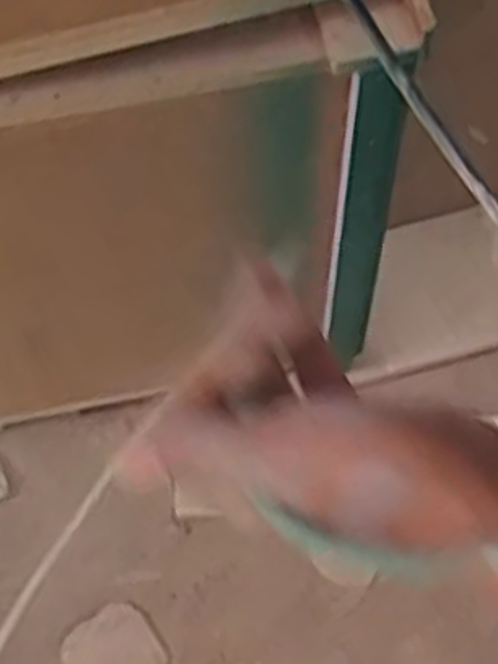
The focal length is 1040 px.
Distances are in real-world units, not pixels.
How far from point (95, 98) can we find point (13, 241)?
0.221m

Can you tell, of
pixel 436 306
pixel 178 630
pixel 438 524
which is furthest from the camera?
pixel 436 306

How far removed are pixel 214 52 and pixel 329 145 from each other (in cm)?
18.5

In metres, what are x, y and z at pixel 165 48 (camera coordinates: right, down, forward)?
(-0.075, -0.252, 0.941)

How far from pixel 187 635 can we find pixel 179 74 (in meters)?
0.729

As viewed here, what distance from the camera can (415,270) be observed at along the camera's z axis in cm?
158.6

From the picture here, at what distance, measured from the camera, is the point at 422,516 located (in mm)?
320

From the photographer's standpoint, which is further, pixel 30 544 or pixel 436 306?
pixel 436 306

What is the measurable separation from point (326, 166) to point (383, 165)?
68 millimetres

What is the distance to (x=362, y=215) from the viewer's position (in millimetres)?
1197

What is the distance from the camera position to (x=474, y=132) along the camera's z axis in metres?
1.781

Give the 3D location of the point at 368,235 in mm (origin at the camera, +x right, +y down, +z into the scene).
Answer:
(140, -113, 1231)

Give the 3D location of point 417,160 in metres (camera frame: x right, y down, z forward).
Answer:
(0.245, -0.249, 1.528)

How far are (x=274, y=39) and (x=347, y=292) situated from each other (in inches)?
15.79

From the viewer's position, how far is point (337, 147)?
3.566 feet

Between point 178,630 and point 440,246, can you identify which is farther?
point 440,246

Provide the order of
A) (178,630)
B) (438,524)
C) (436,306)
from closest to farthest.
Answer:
(438,524), (178,630), (436,306)

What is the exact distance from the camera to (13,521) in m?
1.449

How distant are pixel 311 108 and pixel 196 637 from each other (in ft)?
2.283

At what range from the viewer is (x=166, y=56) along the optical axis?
0.945m

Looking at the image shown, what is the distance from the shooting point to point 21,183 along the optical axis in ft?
3.382

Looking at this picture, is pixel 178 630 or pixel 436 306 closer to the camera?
pixel 178 630

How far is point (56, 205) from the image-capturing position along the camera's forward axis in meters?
1.075
